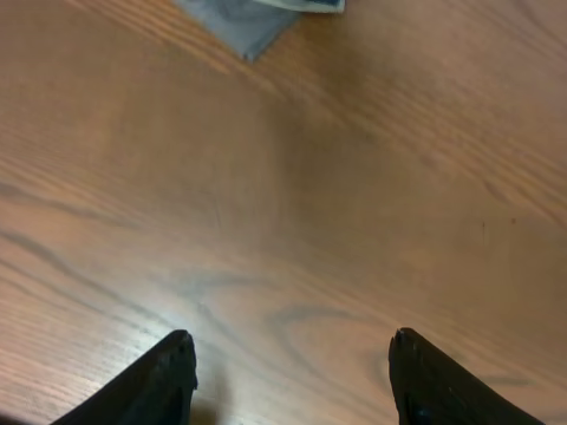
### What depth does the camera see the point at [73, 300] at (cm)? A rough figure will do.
around 36 centimetres

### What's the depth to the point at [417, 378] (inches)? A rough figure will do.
around 3 inches

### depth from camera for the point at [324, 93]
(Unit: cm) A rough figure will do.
around 41 centimetres

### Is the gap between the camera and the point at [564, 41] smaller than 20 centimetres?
nope

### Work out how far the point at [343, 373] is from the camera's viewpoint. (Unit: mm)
around 385 millimetres

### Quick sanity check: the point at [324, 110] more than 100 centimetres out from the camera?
nope

